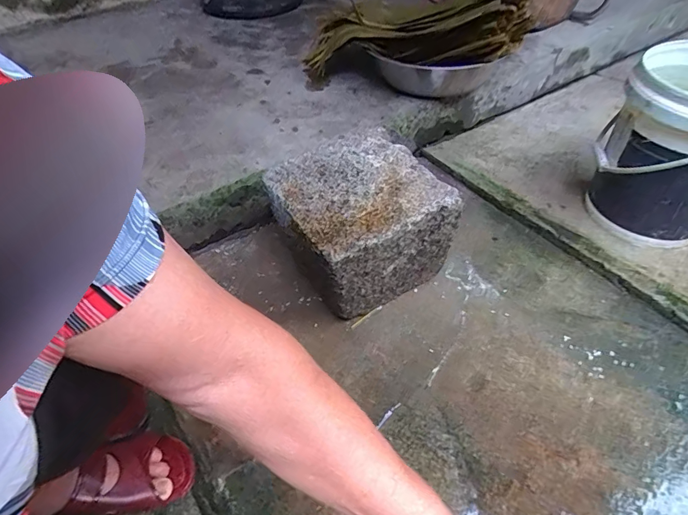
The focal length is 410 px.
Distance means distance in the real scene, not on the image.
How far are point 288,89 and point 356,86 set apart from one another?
0.20 meters

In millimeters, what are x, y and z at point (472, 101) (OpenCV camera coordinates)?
(372, -452, 1200)

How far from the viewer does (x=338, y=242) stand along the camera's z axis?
697 mm

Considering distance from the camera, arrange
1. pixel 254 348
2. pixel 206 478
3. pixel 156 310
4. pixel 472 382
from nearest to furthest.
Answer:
pixel 156 310 < pixel 254 348 < pixel 206 478 < pixel 472 382

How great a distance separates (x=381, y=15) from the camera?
109.4 cm

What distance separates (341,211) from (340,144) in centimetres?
19.2

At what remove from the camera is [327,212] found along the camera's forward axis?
2.420 ft

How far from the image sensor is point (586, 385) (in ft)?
2.46

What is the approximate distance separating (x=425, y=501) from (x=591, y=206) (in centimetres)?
94.1

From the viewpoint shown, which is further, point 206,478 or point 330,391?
point 206,478

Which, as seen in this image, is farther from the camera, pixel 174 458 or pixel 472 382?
pixel 472 382

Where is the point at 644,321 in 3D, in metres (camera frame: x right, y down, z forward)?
(0.586, 0.125, 0.809)

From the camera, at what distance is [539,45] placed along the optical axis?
128.4 centimetres

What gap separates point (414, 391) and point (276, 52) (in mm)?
1130

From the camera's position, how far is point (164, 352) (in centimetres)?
24.9

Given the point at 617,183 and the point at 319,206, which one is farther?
the point at 617,183

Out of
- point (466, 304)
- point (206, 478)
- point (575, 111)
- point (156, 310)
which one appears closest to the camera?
point (156, 310)

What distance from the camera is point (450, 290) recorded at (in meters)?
0.92

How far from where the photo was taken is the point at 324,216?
73.3cm

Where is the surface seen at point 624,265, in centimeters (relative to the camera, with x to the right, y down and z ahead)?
(60.9, 1.6, 90.0)

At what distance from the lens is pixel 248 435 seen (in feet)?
1.00

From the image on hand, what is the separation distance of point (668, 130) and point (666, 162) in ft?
0.23

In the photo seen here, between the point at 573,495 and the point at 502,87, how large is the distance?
1.05 m
